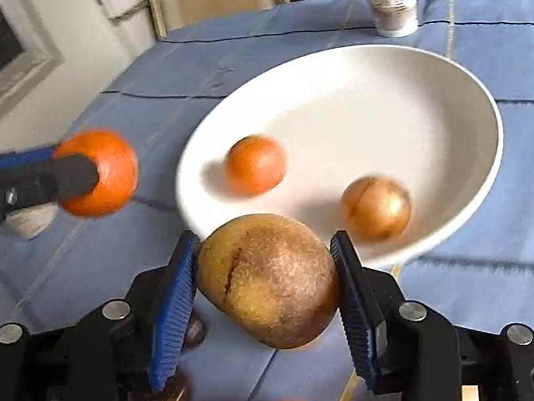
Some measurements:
Q: Suppose someone stood far beyond both objects, looking straight back toward the camera. Which would be farther from them, the orange-brown round fruit at <376, 204> or the big tan fruit at <265, 270>?
A: the big tan fruit B: the orange-brown round fruit
A: A
Q: Looking from the camera, should the label 'the big tan fruit at <265, 270> is on the left of the orange fruit at <114, 158>' be rejected?
A: no B: yes
A: B
Q: A robot computes the horizontal offset from the orange-brown round fruit at <376, 204> to the big tan fruit at <265, 270> in image pixels, with x increasing rightward. Is that offset positive or negative?
A: positive B: negative
A: B
Q: To help someone find the orange-brown round fruit at <376, 204>, should I tell them to look left of the orange fruit at <114, 158> in the image?
A: yes B: no
A: B
Q: Pulled directly away from the camera, would the orange fruit at <114, 158> lead the way ahead of the big tan fruit at <265, 270>?
A: yes B: no
A: A
